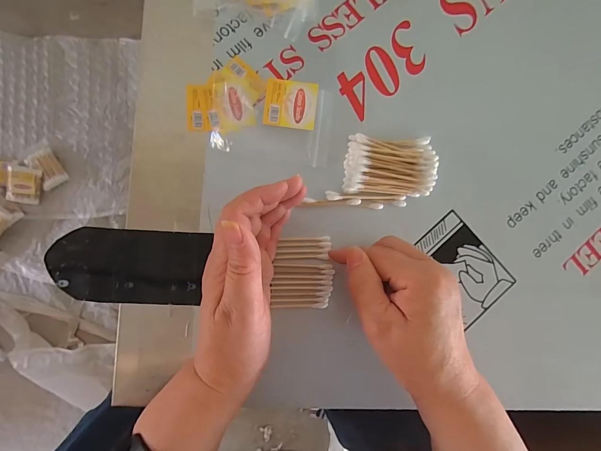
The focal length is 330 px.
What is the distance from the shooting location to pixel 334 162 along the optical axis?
28.9cm

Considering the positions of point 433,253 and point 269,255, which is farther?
point 433,253

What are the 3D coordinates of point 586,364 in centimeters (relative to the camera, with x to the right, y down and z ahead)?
(26.0, 12.7, 30.0)

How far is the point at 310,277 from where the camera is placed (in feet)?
0.93

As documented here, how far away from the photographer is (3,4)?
27.31 inches

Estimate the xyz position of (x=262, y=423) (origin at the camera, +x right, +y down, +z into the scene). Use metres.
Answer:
(-0.081, 0.428, 0.712)

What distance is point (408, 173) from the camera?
0.28 metres

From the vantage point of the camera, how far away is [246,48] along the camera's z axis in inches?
11.39

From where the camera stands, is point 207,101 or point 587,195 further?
point 587,195

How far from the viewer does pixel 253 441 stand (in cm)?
70.9

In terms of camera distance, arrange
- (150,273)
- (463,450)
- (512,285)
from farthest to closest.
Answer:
(512,285), (150,273), (463,450)

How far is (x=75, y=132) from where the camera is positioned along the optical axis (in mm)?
703

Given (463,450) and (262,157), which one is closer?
(463,450)

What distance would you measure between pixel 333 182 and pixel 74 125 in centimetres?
68.1

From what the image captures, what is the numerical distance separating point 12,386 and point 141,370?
648 millimetres

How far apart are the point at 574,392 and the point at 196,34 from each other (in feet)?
1.51

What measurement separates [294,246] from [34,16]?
0.84 metres

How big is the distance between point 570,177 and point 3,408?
1.02 m

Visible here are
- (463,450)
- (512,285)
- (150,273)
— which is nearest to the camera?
(463,450)

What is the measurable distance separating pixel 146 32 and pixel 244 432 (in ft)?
2.44

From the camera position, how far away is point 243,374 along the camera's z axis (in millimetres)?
208

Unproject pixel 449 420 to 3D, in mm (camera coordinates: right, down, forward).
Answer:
(98, 128, 216)

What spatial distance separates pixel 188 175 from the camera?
278mm
